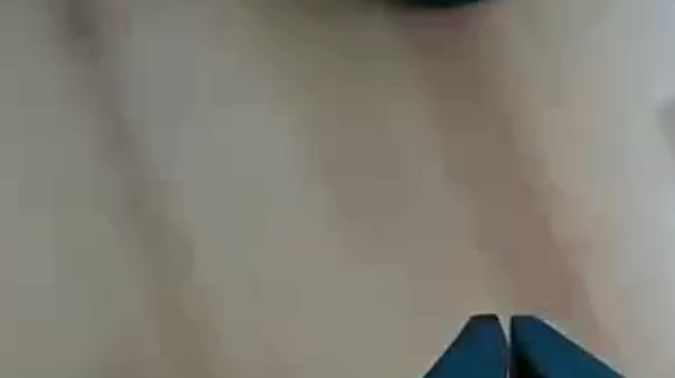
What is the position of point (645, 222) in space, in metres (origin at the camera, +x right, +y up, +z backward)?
(0.103, -0.011, -0.228)

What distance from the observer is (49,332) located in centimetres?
16.6

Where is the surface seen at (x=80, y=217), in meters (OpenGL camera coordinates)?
(-0.058, -0.007, -0.175)

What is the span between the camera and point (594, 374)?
7.8 cm

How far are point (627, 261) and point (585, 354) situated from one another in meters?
0.153

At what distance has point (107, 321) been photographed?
17.0cm

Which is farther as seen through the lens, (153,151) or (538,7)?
(538,7)

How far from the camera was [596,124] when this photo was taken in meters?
0.233

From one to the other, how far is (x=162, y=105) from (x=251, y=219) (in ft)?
0.119

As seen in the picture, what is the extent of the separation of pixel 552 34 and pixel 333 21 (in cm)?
7.9

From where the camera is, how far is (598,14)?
0.815ft

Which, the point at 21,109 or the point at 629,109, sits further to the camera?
the point at 629,109

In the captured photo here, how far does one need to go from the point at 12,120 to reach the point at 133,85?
0.028 m

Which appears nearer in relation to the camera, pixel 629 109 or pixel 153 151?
pixel 153 151

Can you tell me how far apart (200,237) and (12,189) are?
0.042 m

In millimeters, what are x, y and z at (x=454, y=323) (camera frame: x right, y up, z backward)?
(33, -38, -197)

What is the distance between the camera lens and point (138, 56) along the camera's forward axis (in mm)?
191

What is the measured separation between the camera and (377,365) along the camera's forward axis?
0.611 ft

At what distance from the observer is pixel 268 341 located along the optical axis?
18.0 cm

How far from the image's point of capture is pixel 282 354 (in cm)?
18.0

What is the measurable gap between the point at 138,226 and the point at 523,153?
0.115 meters
